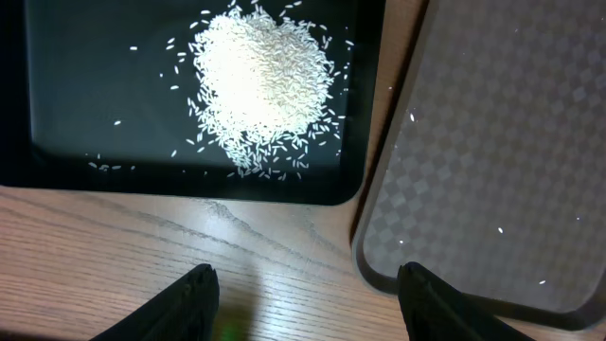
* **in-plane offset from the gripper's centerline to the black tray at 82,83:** Left: 17.3 centimeters and up: 2.9 centimeters.
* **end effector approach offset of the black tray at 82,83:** 17.2 centimeters.
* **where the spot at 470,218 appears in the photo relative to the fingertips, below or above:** Above.
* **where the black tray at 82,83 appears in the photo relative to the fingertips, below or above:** Above.
